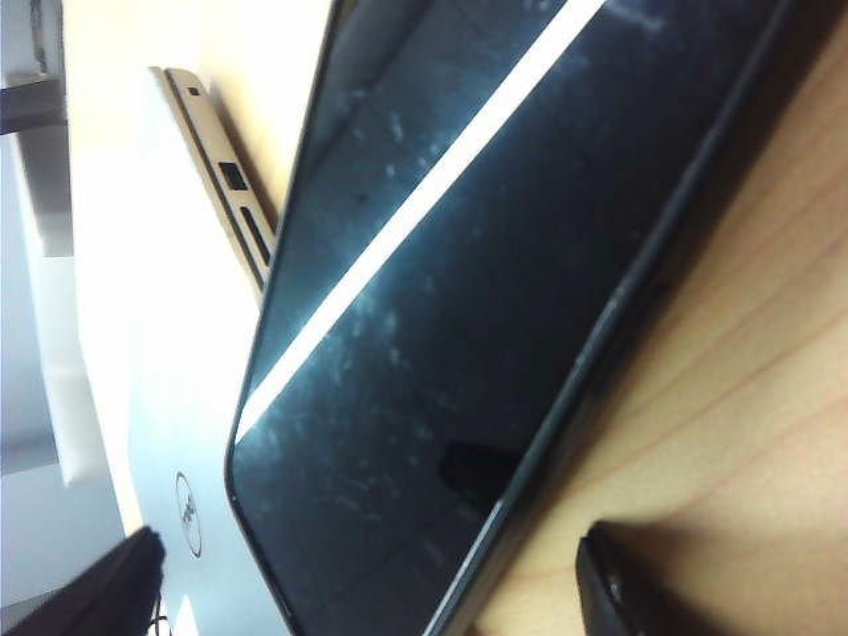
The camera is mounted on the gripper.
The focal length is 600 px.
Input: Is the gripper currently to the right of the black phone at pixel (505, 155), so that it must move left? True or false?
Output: false
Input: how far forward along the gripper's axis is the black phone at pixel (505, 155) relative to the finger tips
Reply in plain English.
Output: Moving straight along its axis, the tool tip reaches the level of the black phone at pixel (505, 155) after 2.6 centimetres.
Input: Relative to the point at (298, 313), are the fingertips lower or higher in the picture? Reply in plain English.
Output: In the picture, the fingertips appear lower than the point at (298, 313).
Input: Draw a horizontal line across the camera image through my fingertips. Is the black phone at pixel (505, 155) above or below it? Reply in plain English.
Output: The black phone at pixel (505, 155) appears above the fingertips in the camera image.
